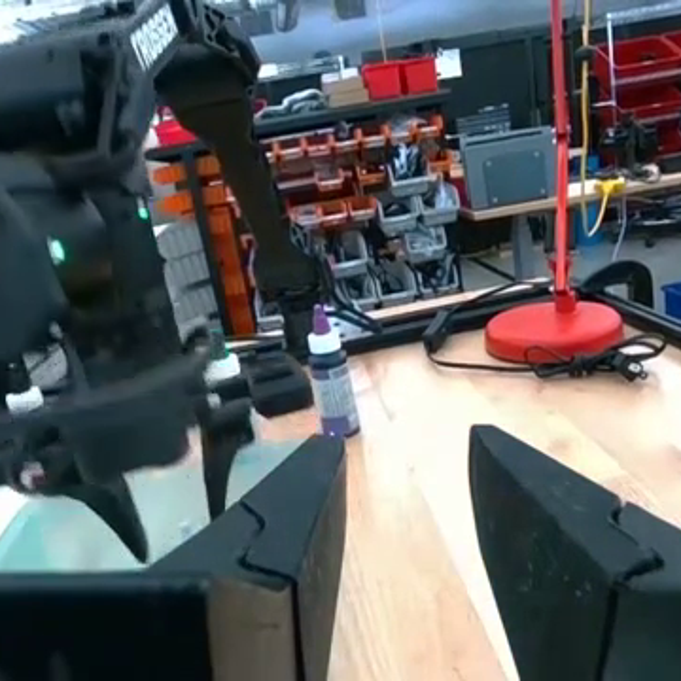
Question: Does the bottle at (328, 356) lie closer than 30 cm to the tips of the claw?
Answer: nope

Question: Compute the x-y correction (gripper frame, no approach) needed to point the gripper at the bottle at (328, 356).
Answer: left by 2.9 cm and down by 13.6 cm

